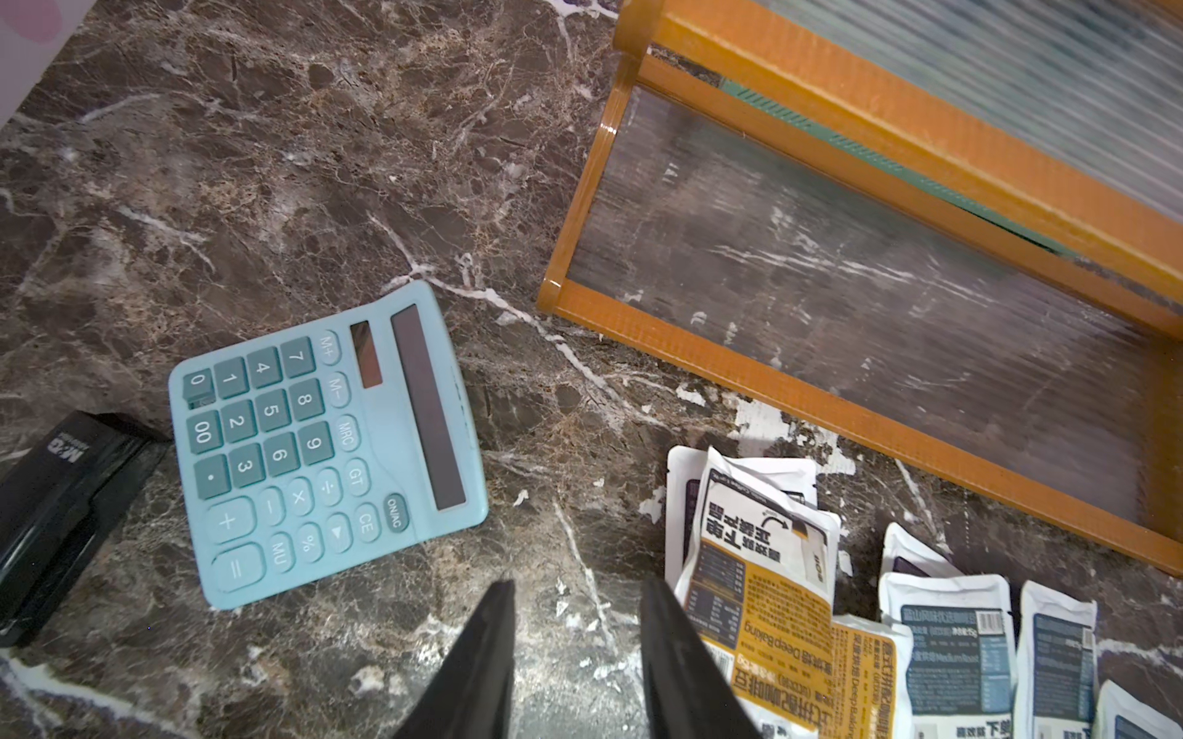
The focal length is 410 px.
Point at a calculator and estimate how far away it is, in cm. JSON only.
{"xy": [330, 452], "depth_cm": 20.4}
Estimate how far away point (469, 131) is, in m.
0.276
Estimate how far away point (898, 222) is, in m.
0.322
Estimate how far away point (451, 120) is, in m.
0.275
